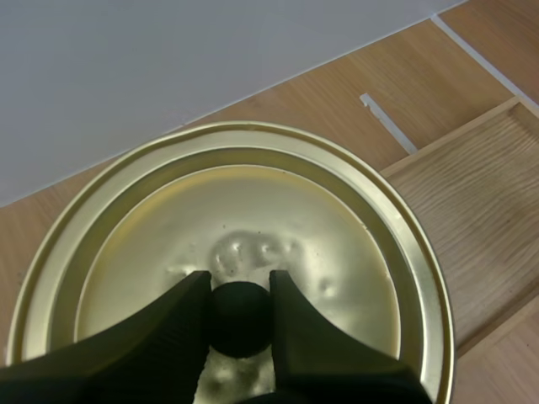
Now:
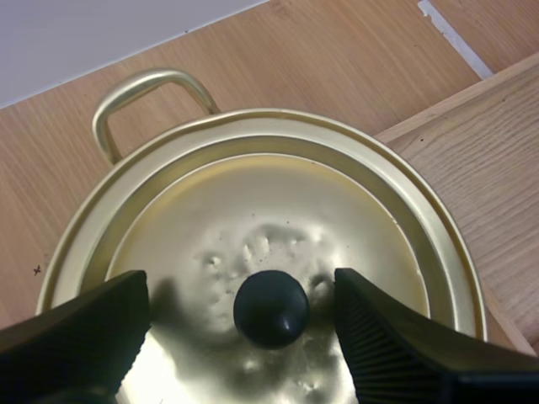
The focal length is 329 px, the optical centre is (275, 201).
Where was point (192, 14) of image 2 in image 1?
[187, 110]
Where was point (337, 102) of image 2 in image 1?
hidden
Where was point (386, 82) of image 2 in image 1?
hidden
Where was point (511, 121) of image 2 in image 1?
[429, 187]
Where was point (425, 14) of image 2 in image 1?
[365, 105]
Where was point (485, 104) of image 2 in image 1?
[410, 174]
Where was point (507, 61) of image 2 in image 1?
[428, 139]
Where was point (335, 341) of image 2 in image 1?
hidden
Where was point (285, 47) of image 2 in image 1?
hidden
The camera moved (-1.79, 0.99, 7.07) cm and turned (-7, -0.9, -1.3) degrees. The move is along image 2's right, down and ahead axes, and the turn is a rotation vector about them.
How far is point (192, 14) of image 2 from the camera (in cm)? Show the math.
In image 1: (187, 110)
Lens distortion: small
Without the rotation = (187, 110) rotated by (7, 0.9, 1.3) degrees = (191, 63)
Parallax in y = 63 - 14 = 49 px
Pixels from centre = 63 - 201 = -138 px
Depth = (focal length × move down - pixels from centre × move ahead) / parallax = (329 × 0.99 - (-138) × 7.07) / 49 = (325.71 - (-975.66)) / 49 = 1301.37 / 49 = 26.6 cm
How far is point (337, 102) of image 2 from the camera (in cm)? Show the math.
In image 1: hidden, so can't triangulate
Depth ≈ 24.2 cm
